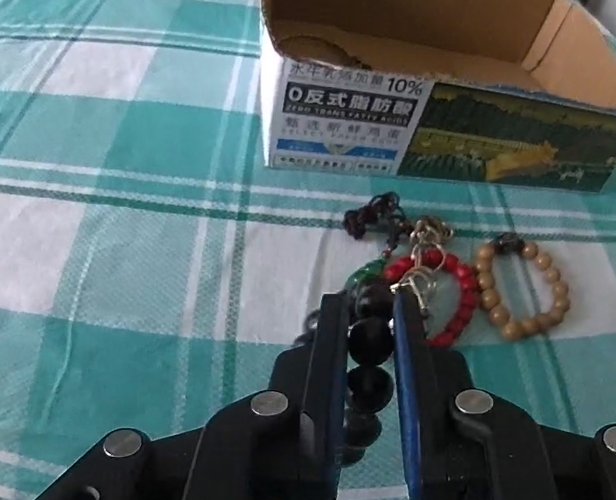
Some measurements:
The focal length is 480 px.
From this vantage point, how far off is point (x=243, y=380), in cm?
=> Around 21.5 centimeters
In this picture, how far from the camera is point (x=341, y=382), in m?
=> Around 0.093 meters
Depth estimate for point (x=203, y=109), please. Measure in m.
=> Around 0.324 meters
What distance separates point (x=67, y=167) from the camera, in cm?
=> Around 27.0 centimeters
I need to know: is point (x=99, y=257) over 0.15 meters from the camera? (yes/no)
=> Yes
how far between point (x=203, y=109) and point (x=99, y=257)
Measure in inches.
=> Around 5.5 inches
